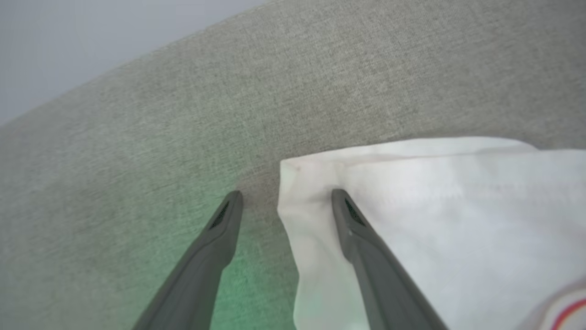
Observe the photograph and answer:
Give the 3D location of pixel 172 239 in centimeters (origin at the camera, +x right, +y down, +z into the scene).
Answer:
(-7.3, 5.0, 13.8)

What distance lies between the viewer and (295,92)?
0.143 meters

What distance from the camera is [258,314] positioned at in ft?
0.416

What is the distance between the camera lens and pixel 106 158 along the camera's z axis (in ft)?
0.501

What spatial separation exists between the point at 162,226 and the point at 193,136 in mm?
60

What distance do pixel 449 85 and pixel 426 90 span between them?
0.048ft

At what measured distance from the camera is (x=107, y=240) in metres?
0.143

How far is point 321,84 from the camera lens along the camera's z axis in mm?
142

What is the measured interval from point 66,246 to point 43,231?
0.024m

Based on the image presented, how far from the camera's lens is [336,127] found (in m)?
0.137

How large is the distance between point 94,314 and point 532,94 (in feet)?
0.999

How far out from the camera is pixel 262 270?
0.429 ft

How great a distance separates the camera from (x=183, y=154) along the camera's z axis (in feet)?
0.480

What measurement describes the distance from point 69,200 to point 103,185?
0.029 meters

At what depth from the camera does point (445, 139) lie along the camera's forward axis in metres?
0.116

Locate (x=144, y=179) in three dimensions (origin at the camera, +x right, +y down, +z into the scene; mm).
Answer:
(-96, 14, 147)

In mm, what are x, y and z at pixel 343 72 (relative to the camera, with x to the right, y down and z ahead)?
(33, -54, 142)

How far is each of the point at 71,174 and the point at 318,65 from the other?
0.188 metres
